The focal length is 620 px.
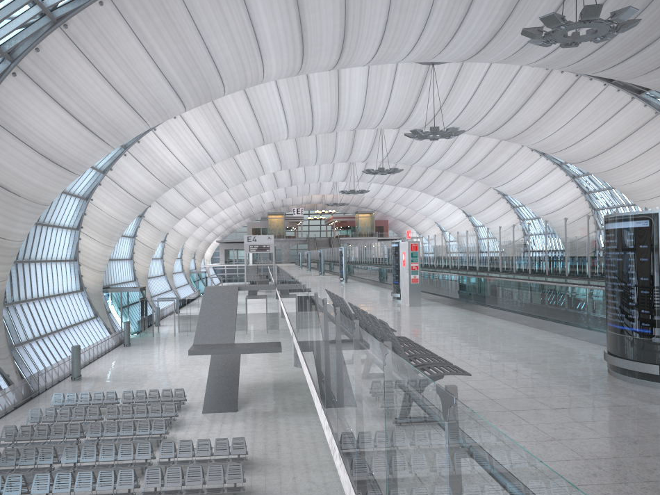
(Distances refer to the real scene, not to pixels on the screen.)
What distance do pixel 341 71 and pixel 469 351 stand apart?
3514cm

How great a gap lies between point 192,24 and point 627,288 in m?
22.2

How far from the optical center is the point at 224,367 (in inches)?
1144

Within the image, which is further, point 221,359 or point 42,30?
point 221,359

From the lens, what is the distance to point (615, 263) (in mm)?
7042

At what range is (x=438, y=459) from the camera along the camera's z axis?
1.96m

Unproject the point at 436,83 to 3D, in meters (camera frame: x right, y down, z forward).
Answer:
(7.55, -11.59, 43.74)

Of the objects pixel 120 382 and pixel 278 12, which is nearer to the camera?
pixel 278 12

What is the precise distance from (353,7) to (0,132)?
50.8ft

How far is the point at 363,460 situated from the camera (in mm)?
3503

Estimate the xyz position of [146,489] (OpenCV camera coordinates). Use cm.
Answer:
(-512, 677, 1716)

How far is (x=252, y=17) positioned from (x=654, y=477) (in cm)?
2485

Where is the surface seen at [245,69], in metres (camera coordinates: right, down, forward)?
(-3.98, -8.40, 29.02)

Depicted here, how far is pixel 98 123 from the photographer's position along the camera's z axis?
27.2 m

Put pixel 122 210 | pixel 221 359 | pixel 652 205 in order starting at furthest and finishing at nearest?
pixel 652 205 > pixel 122 210 > pixel 221 359

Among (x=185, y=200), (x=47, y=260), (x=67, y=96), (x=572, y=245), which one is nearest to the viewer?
(x=572, y=245)

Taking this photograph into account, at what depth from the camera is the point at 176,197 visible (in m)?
62.3

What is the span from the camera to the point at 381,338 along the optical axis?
6.13m

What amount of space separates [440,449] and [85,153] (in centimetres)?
2950

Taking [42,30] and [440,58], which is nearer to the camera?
[42,30]

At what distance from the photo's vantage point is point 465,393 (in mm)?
6471

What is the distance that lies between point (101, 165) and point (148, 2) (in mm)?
19232

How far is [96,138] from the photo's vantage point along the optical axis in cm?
2806
